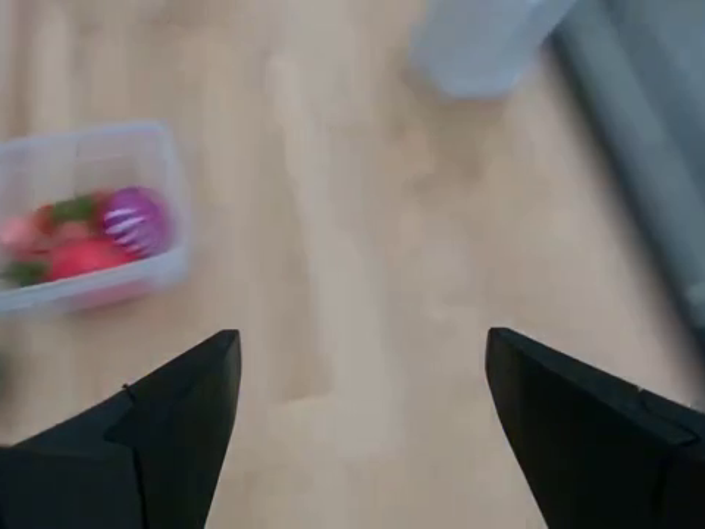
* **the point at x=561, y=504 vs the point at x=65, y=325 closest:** point at x=561, y=504
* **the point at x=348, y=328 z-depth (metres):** 0.39
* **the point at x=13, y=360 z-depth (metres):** 0.34
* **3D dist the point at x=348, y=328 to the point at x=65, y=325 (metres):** 0.23
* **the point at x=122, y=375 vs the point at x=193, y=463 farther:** point at x=122, y=375
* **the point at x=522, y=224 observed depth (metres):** 0.45
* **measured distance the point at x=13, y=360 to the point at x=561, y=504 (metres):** 0.40
